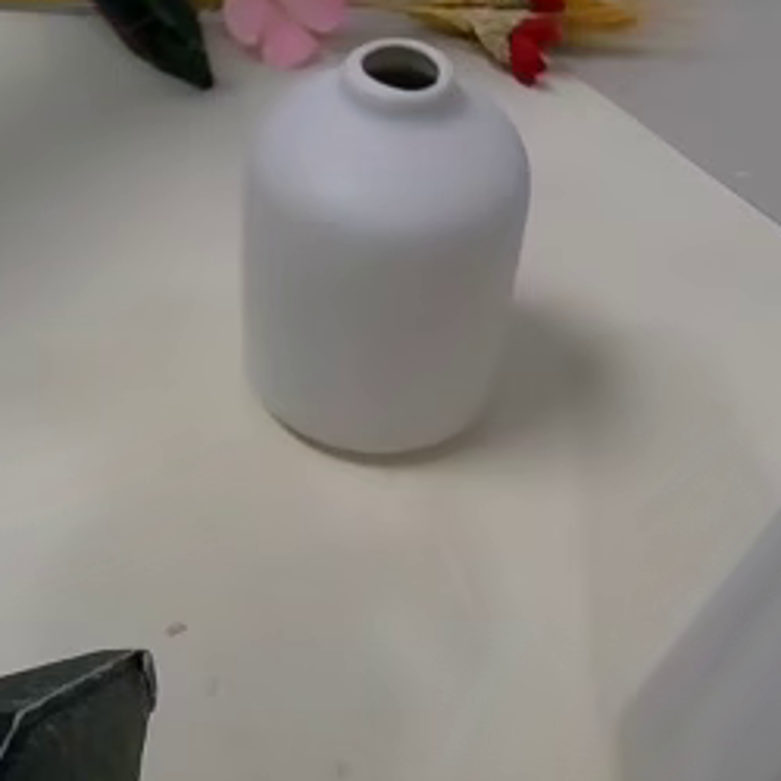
> x, y, z in cm of the round vase relative to the camera (x right, y up, z backward)?
(-0.9, 8.9, -28.5)
